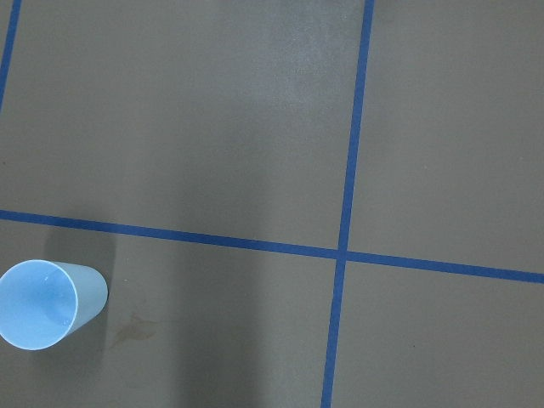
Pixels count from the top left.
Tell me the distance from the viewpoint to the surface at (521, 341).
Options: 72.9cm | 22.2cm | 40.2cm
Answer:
40.2cm
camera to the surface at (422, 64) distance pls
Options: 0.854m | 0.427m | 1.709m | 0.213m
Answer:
0.427m
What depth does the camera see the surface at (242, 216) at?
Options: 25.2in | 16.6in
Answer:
16.6in
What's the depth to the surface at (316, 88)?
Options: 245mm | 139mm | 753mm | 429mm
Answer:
429mm
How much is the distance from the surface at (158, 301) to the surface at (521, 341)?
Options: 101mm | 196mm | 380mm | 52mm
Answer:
380mm
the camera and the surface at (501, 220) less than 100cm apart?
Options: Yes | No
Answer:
Yes
